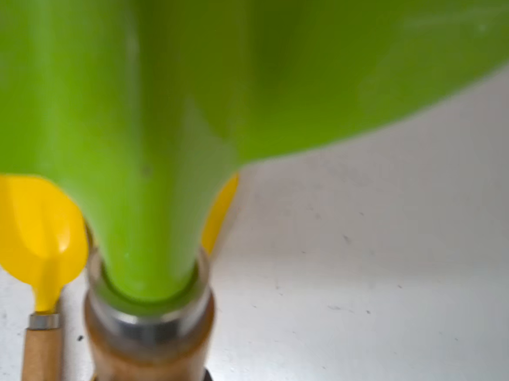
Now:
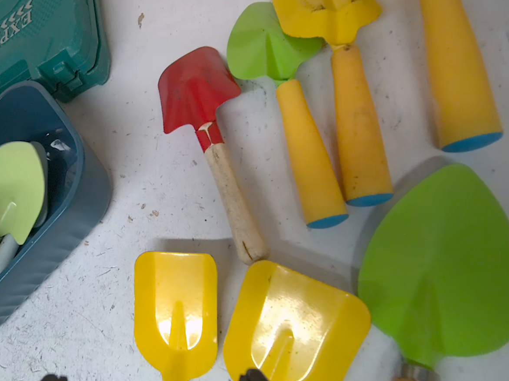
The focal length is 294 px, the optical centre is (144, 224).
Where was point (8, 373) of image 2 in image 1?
out of view
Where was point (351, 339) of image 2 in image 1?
[219, 205]
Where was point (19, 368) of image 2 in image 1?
out of view
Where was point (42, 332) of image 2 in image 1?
out of view
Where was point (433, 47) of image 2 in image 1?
out of view
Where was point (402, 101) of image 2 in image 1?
out of view
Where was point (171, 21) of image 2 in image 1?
out of view
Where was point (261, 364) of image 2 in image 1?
hidden
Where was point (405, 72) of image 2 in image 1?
out of view
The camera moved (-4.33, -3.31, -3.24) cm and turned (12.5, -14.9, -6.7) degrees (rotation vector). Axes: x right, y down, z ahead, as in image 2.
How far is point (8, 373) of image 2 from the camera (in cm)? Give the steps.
Same point in image 1: out of view, so can't triangulate
Estimated depth: about 29.5 cm
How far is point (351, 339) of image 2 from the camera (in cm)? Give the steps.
Same point in image 1: (219, 205)
Lens distortion: small, but non-square pixels can throw off triangulation
Estimated depth: about 17.1 cm
